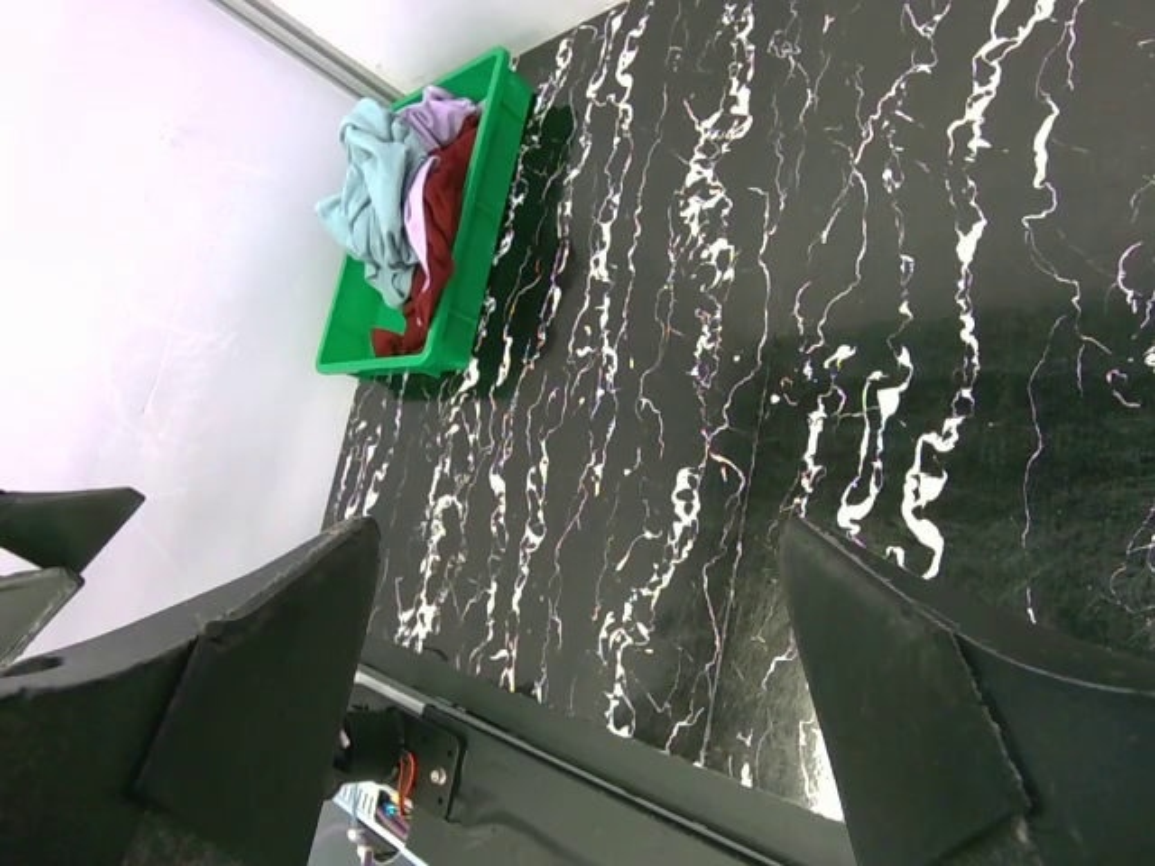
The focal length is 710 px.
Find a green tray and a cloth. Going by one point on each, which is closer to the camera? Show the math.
Green tray: at (358, 311), depth: about 89.9 cm
Cloth: at (363, 217), depth: about 78.6 cm
Depths: 78.6 < 89.9
Answer: cloth
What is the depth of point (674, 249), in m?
0.603
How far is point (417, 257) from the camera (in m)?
0.738
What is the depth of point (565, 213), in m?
0.717
